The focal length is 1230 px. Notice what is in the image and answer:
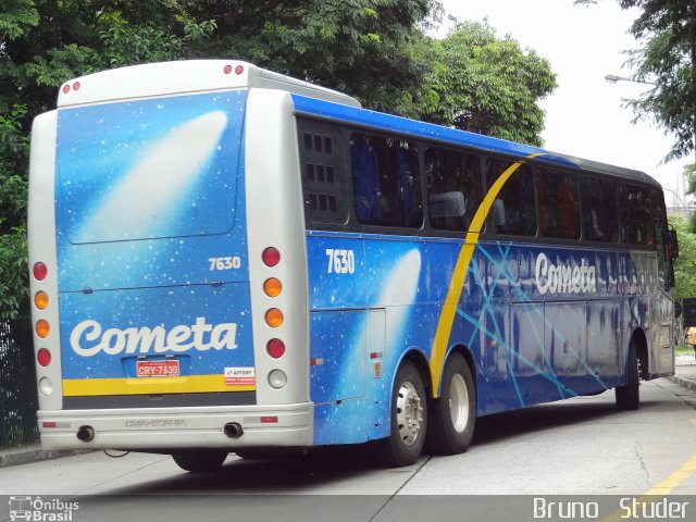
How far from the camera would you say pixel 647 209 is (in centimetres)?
2002

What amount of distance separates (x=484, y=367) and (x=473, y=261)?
1201 mm

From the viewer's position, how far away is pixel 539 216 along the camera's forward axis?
15594 mm

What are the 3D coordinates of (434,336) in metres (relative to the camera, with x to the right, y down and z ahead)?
(0.88, 0.77, 12.54)

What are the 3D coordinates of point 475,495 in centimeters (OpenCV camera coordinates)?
(100, 183, 957)

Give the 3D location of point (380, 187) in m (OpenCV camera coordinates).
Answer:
(0.31, -0.70, 11.70)

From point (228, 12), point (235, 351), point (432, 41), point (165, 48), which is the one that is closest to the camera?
point (235, 351)

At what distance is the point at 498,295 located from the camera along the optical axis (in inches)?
564

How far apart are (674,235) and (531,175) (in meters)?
6.29

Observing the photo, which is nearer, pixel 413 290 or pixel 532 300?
pixel 413 290

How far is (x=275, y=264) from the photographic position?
9859mm

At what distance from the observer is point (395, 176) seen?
12.0m

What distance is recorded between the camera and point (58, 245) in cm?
1066

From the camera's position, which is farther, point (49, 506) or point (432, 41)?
point (432, 41)

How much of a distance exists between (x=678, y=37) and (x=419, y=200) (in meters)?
6.91

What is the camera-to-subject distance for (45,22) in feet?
59.9

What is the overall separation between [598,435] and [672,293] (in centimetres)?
737

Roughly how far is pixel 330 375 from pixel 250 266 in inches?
47.9

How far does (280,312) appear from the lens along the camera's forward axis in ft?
32.3

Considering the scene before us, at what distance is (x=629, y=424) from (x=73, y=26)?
32.9 ft

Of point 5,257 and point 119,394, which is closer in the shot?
point 119,394

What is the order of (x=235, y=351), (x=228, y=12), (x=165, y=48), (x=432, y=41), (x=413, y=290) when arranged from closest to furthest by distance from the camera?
(x=235, y=351)
(x=413, y=290)
(x=165, y=48)
(x=228, y=12)
(x=432, y=41)

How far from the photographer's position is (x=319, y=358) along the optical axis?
33.6 feet
